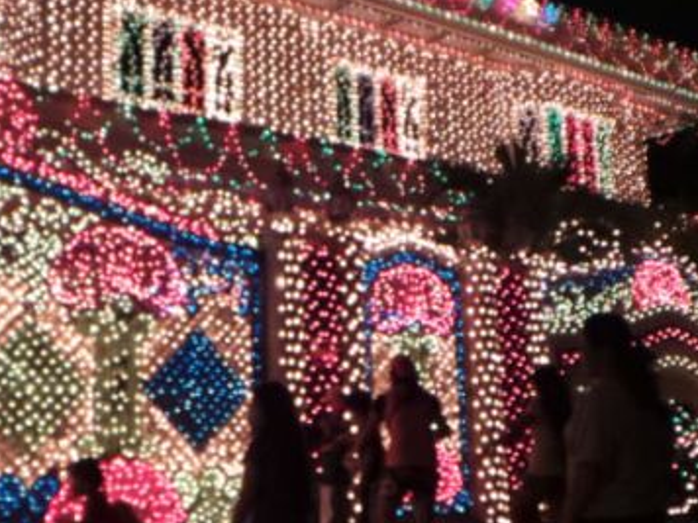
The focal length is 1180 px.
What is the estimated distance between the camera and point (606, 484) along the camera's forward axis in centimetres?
442

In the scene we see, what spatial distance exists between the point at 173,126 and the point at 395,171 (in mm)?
2538

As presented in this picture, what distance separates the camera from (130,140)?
1087 centimetres

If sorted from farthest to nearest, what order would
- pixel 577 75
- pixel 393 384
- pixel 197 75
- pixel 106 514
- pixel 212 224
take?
pixel 577 75 → pixel 197 75 → pixel 212 224 → pixel 393 384 → pixel 106 514

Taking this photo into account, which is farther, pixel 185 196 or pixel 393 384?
pixel 185 196

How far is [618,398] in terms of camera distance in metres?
4.51

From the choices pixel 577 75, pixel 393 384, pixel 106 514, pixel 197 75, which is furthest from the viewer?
pixel 577 75

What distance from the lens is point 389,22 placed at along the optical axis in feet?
51.9

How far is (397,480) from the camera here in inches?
346

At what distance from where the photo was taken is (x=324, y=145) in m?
12.3

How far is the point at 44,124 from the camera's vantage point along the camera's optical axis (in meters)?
10.1

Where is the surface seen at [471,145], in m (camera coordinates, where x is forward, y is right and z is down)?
(16.64, 1.72, -1.63)

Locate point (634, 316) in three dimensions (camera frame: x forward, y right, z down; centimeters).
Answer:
(1397, 331, 63)

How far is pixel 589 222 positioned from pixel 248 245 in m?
4.27

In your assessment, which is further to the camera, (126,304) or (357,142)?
(357,142)

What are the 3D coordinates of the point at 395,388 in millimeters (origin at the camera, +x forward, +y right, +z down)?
(8988, 344, 960)

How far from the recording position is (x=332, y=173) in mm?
12027

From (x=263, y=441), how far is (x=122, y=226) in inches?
191

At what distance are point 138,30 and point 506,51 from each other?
5780 mm

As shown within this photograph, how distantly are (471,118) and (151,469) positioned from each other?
8.47 meters

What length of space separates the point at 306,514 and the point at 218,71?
9696mm

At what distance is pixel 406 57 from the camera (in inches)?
643

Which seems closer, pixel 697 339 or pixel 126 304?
pixel 126 304
